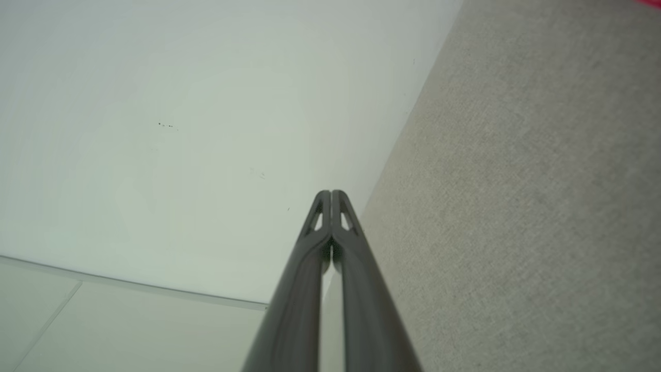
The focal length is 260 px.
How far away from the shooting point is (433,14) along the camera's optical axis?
0.47 m

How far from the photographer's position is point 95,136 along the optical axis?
25.81 inches

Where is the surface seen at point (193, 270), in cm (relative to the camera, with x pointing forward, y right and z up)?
(98.2, -53.2, -35.0)

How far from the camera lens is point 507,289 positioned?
161 millimetres

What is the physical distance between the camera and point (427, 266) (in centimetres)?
24.8

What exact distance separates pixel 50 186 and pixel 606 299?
1216 mm

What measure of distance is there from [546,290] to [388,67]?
492 millimetres

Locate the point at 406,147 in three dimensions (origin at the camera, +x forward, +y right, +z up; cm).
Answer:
(37.3, 11.5, 5.1)

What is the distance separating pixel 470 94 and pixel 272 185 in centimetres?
57.2

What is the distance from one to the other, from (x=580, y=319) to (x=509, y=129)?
0.13 meters

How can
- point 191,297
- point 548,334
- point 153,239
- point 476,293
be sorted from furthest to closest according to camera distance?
point 191,297, point 153,239, point 476,293, point 548,334

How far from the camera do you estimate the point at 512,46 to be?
20.0 cm

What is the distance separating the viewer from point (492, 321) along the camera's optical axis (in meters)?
0.17

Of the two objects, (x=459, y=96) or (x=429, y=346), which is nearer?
(x=429, y=346)

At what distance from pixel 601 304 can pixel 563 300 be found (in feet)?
0.06

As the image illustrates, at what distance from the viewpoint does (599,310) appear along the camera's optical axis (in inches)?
4.44

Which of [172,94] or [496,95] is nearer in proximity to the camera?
[496,95]

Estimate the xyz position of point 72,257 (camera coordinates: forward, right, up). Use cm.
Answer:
(96.5, -103.0, -30.6)

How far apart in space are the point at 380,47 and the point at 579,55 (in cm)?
41.2

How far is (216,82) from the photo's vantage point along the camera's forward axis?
22.25 inches

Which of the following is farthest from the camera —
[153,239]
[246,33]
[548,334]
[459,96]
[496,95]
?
[153,239]

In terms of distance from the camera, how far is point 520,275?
15.5 cm

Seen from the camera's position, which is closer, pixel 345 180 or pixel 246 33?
pixel 246 33
